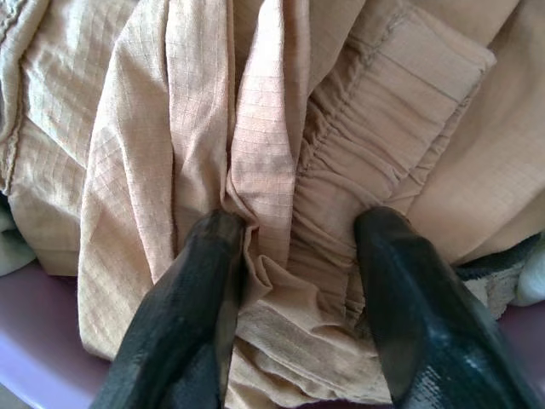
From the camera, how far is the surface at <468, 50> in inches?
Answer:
3.4 inches.
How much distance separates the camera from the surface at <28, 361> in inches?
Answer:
The depth is 3.5 inches.
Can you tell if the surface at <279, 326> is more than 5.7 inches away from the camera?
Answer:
no
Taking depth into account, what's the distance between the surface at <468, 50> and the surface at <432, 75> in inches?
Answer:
Roughly 0.4 inches.
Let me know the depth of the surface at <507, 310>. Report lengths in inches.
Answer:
Roughly 4.1 inches from the viewpoint.
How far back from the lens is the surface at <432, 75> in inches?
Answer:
Looks like 3.5 inches.
